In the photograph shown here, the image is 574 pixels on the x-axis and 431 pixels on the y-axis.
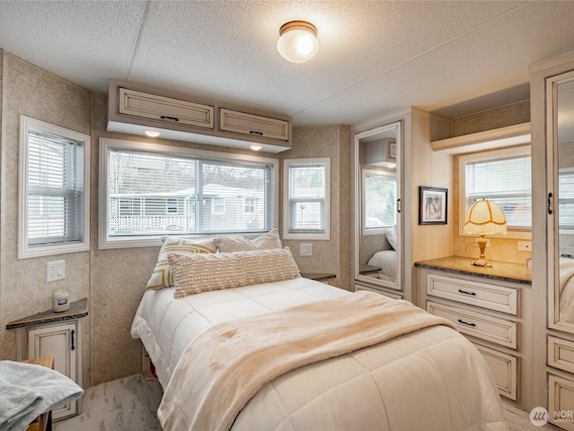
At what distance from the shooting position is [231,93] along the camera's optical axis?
264cm

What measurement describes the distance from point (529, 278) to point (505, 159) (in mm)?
1284

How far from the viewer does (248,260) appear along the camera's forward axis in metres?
2.51

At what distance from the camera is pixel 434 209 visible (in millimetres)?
3028

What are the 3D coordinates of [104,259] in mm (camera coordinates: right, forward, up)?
(-1571, 2658, -384)

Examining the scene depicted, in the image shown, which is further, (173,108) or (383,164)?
(383,164)

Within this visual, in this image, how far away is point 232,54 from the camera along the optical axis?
1973mm

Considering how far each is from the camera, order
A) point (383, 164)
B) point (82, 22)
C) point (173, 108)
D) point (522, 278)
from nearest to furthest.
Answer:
point (82, 22) → point (522, 278) → point (173, 108) → point (383, 164)

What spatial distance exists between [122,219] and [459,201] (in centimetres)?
341

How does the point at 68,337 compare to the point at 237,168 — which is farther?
the point at 237,168

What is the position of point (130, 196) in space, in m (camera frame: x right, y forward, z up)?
(-1.45, 2.85, 0.18)

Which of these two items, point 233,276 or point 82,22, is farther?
point 233,276

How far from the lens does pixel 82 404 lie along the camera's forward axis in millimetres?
2307

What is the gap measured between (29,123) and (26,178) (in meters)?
0.38

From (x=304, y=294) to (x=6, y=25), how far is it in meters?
2.39

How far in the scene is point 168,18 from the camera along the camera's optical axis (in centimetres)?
164

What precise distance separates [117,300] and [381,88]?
2.92 metres

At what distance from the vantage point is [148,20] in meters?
1.66

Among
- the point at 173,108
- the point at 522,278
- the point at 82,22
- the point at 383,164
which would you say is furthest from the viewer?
the point at 383,164

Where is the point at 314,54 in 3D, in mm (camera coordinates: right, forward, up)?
(156, 1672, 904)

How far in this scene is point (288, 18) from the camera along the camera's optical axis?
1.59 m

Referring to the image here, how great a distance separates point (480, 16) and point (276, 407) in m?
2.08

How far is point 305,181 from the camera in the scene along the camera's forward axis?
142 inches
